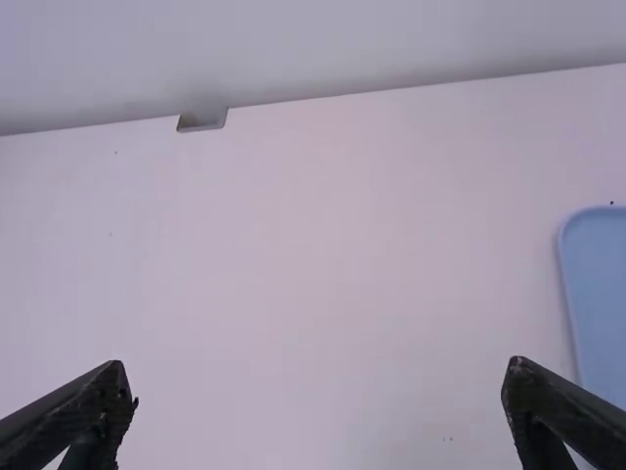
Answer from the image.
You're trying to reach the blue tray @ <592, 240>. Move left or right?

right

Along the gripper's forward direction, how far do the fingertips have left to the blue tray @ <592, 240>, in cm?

20.8 cm

